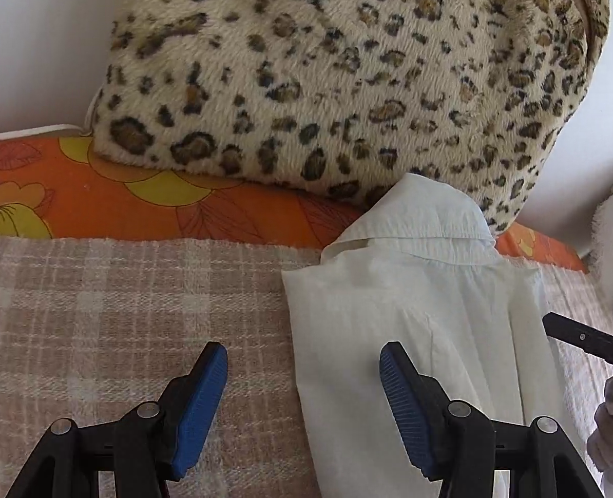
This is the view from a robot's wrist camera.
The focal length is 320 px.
Seen from the camera, of the beige checked blanket at <79, 326> and the leopard-print cushion at <336, 59> the further one is the leopard-print cushion.
The camera is separated from the orange floral pillow at <54, 192> by 0.13 metres.
The straight-line distance between the orange floral pillow at <54, 192> and the spot at pixel <523, 234> is 0.50 metres.
From the camera's viewpoint, the farther of the spot at pixel <523, 234> and the spot at pixel <163, 82> is the spot at pixel <523, 234>.
From the viewpoint of this photo, the spot at pixel <114, 381> is 0.10 metres away.
Comparing the spot at pixel <501, 311> and the spot at pixel <260, 478>, the more distant object is the spot at pixel <501, 311>.
